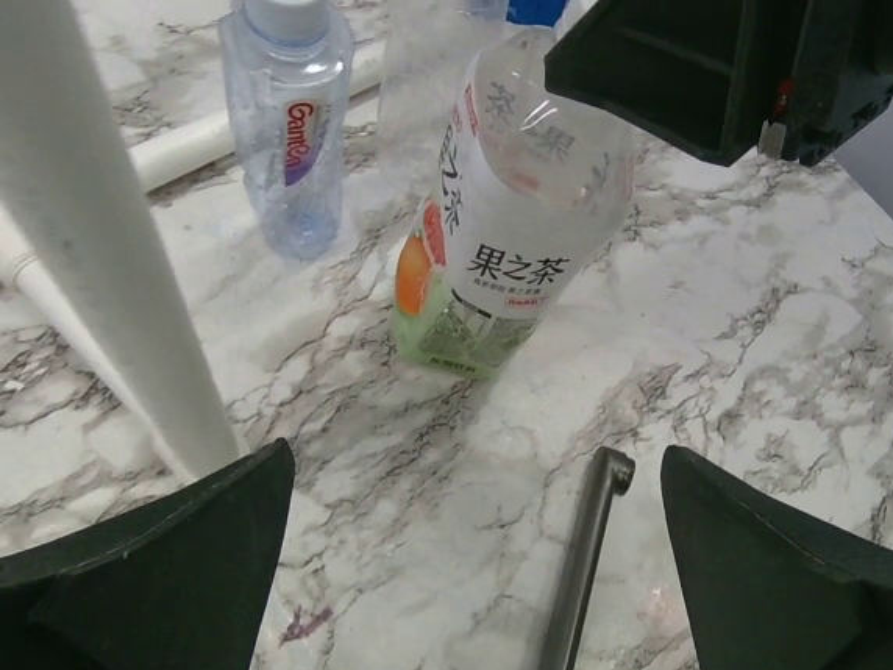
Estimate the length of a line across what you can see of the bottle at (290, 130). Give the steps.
Physical span ≈ 5.0 cm
Endpoints: (233, 130), (341, 130)
Apparent span = 341 − 233 = 108 px
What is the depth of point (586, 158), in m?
0.231
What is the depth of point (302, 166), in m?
0.305
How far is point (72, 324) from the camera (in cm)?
31.2
